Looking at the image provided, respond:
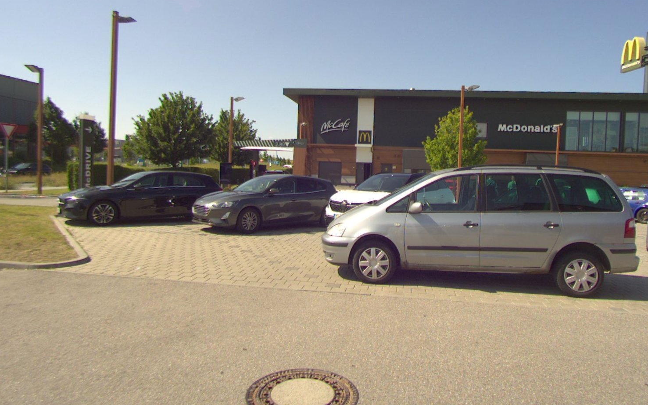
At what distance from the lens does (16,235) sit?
889 cm

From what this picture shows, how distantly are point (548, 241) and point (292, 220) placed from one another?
7014mm

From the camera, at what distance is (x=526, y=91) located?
1534 inches

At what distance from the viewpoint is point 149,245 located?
28.7 ft

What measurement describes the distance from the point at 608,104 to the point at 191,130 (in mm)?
37273

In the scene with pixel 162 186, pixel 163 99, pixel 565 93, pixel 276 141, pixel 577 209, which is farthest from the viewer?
pixel 565 93

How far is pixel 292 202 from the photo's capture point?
460 inches

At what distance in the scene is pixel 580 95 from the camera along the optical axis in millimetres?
38195

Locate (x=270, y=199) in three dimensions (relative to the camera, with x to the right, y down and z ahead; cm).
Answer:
(-135, -8, 1117)

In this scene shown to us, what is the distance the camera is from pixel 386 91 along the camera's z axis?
41.2 meters

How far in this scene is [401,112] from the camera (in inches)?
1684

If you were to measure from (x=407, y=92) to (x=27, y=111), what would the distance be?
5462cm

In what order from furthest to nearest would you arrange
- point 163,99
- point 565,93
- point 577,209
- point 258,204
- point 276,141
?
point 565,93 → point 163,99 → point 276,141 → point 258,204 → point 577,209

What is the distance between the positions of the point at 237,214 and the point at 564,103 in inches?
1569

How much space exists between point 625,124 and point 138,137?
4202 centimetres

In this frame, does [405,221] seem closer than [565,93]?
Yes

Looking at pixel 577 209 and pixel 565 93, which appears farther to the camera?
pixel 565 93

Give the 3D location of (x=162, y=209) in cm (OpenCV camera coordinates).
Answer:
(-445, 17, 1230)

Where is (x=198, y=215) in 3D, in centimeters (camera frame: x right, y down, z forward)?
(-306, 30, 1083)

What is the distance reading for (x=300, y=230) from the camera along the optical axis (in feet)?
37.8

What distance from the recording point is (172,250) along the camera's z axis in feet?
27.1

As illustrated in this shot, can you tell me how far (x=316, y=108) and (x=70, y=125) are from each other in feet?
123

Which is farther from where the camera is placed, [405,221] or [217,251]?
[217,251]
